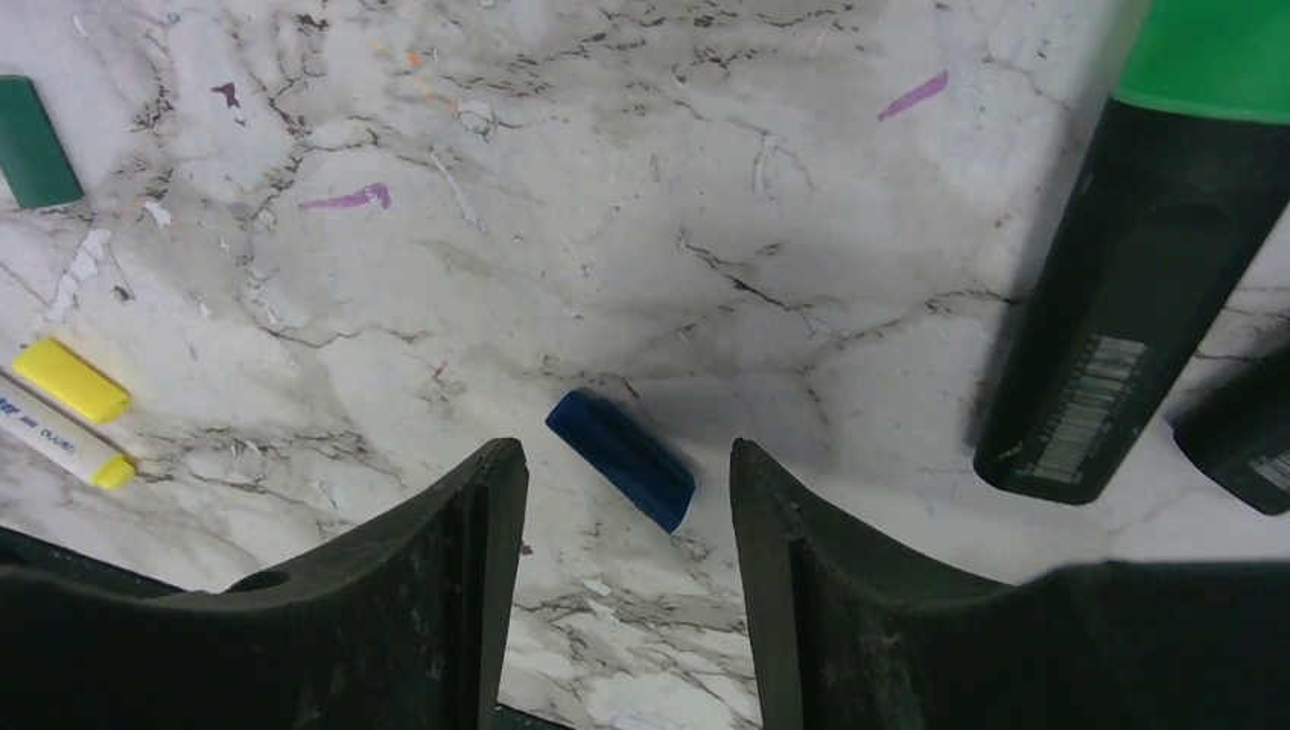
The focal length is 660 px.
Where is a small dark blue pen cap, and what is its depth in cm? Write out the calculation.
Position in the image: (619, 449)
Opposite edges: (563, 399), (686, 508)
Size in the image = √((686 − 563)² + (508 − 399)²) = 164 px
Physical size ≈ 4.0 cm
Distance from the camera = focal length × physical size ÷ size in the image = 660 × 4.0 ÷ 164 = 16.1 cm
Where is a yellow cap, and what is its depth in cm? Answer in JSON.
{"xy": [46, 364], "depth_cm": 20.7}
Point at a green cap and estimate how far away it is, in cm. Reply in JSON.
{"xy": [1207, 69], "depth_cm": 8.7}
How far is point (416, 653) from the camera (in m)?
0.080
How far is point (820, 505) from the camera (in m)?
0.101
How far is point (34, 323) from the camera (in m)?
0.210
